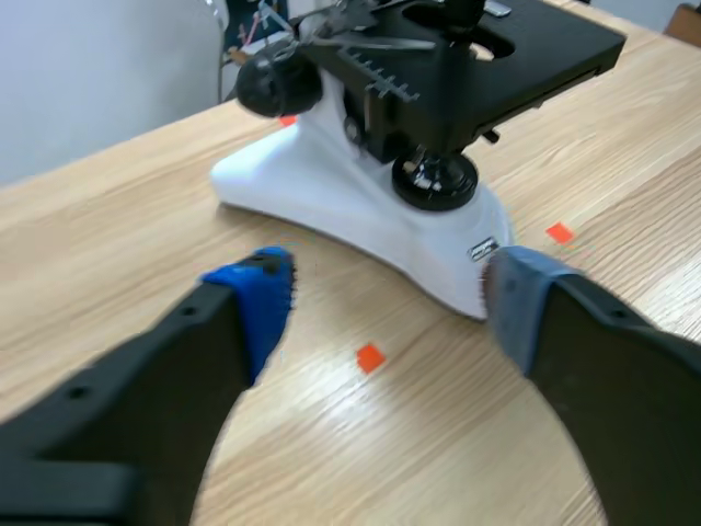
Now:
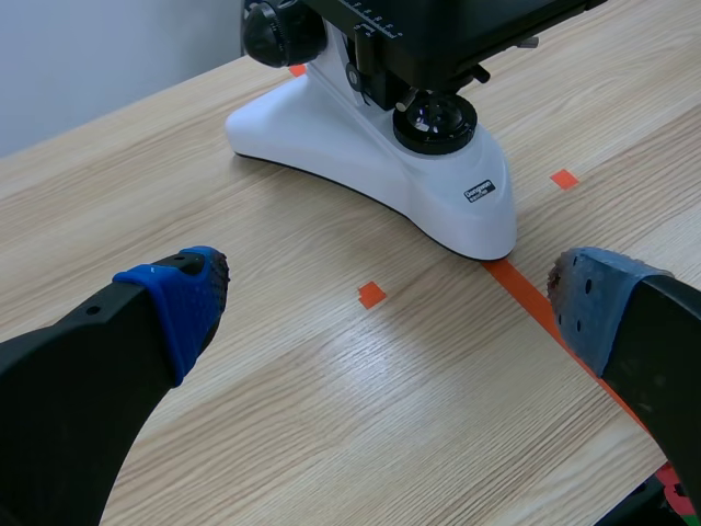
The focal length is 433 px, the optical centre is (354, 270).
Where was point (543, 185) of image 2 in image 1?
[540, 239]
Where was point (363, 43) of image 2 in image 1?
[374, 103]
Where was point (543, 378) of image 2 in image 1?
[558, 449]
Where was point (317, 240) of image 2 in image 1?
[309, 297]
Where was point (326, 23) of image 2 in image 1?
[324, 75]
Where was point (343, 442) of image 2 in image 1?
out of view
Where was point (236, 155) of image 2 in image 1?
[220, 204]
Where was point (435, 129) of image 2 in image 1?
[437, 186]
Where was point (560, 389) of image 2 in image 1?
[577, 462]
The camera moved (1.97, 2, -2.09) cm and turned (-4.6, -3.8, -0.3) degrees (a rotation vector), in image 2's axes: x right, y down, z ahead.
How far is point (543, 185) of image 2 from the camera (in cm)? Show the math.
Match in image 1: (540, 239)
Lens distortion: small
Without the rotation = (540, 239) rotated by (4.6, 3.8, 0.3) degrees = (577, 203)
Disparity in x = 577 - 543 = 34 px
Pixels from centre = 577 - 354 = 223 px
Depth = (focal length * move right - pixels from centre * move ahead) / disparity = (433 * 1.97 - 223 * (-2.09)) / 34 = (853.01 - (-466.07)) / 34 = 1319.08 / 34 = 38.8 cm
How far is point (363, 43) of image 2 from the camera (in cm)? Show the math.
Match in image 1: (374, 103)
Lens distortion: small
Without the rotation = (374, 103) rotated by (4.6, 3.8, 0.3) degrees = (405, 61)
Disparity in x = 405 - 363 = 42 px
Pixels from centre = 405 - 354 = 51 px
Depth = (focal length * move right - pixels from centre * move ahead) / disparity = (433 * 1.97 - 51 * (-2.09)) / 42 = (853.01 - (-106.59)) / 42 = 959.6 / 42 = 22.8 cm
